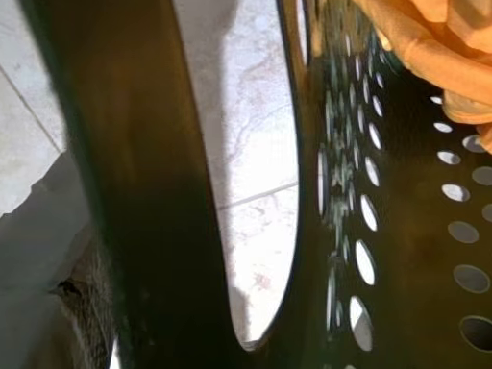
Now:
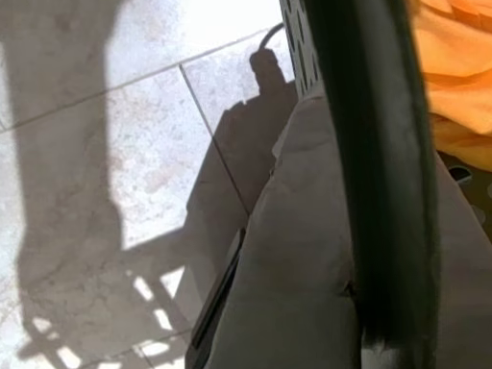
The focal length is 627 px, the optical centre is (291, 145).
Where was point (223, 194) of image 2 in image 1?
hidden
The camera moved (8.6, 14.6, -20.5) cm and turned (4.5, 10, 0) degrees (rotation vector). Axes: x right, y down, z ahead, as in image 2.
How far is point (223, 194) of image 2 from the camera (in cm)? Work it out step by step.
In image 1: hidden, so can't triangulate
Depth by eye ≈ 79.8 cm
